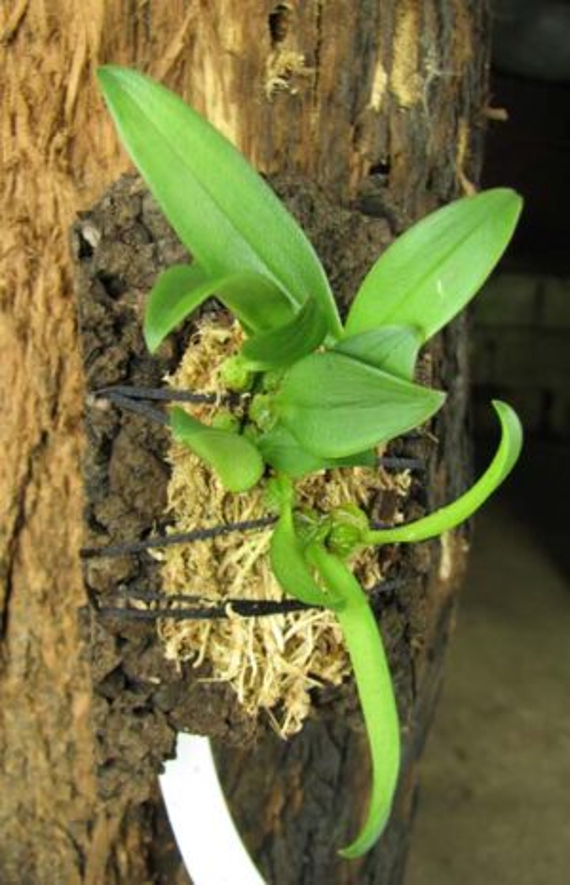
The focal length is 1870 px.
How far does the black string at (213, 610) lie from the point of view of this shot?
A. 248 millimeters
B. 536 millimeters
B. 536 millimeters
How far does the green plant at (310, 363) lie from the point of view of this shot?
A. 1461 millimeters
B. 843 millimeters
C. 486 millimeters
C. 486 millimeters
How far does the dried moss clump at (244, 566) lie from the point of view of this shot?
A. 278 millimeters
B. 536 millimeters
B. 536 millimeters
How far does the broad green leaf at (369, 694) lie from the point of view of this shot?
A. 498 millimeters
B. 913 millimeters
A. 498 millimeters
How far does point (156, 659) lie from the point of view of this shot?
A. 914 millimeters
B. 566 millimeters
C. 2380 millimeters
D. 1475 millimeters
B. 566 millimeters
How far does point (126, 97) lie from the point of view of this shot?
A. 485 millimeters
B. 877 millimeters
A. 485 millimeters
